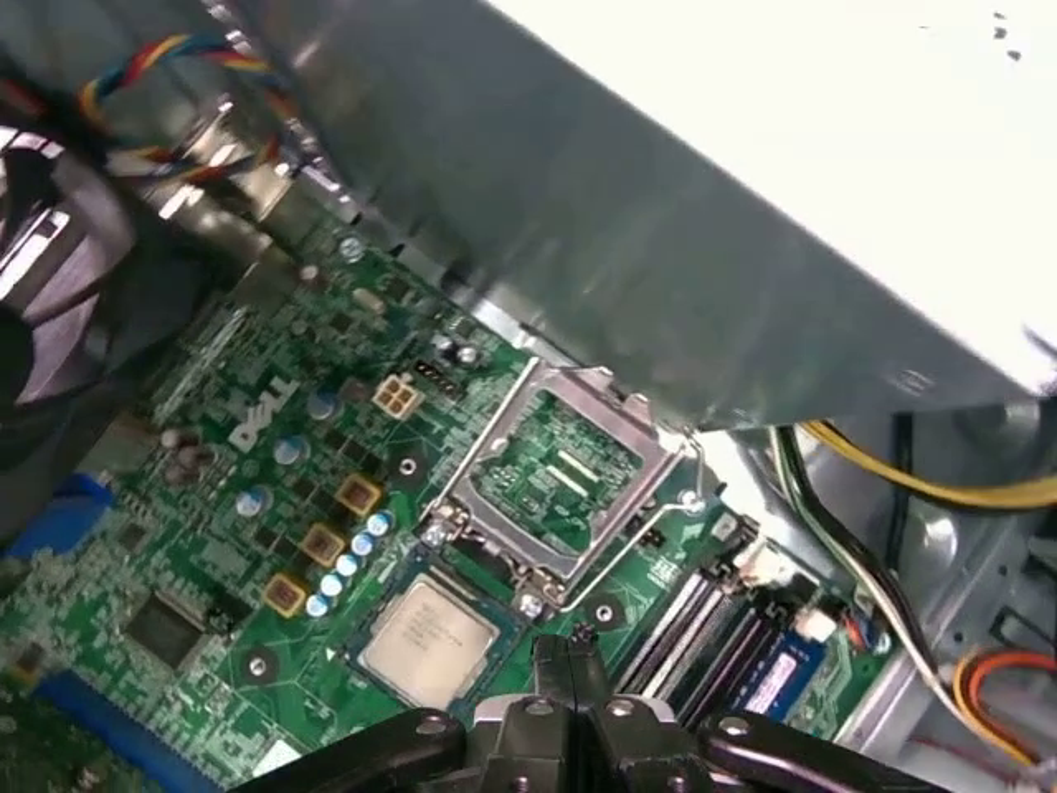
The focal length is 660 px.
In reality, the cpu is 1.4 inches wide.
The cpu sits 7.6 inches from the camera.
